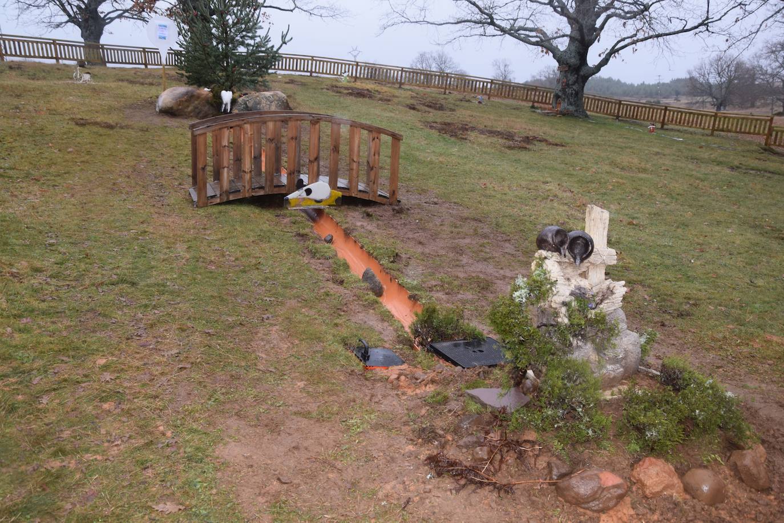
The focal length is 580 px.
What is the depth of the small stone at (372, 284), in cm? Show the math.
Endpoints: (363, 271), (382, 295)
Actual size: about 36.0 cm
Size in the image = sqrt((382 - 363)^2 + (295 - 271)^2) = 31 px
Distance = focal length * actual size / size in the image = 580 * 36.0 / 31 = 673.5 cm
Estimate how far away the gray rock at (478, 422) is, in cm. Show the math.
Endpoints: (457, 423), (493, 423)
Actual size: about 24.6 cm
Size in the image = 493 - 457 = 36 px
Distance = focal length * actual size / size in the image = 580 * 24.6 / 36 = 396.3 cm
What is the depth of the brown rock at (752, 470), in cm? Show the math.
Endpoints: (756, 444), (756, 490)
Actual size: about 28.0 cm
Size in the image = 490 - 444 = 46 px
Distance = focal length * actual size / size in the image = 580 * 28.0 / 46 = 353.0 cm
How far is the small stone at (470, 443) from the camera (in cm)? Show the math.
Endpoints: (456, 444), (483, 439)
Actual size: about 17.5 cm
Size in the image = sqrt((483 - 456)^2 + (444 - 439)^2) = 27 px
Distance = focal length * actual size / size in the image = 580 * 17.5 / 27 = 375.9 cm
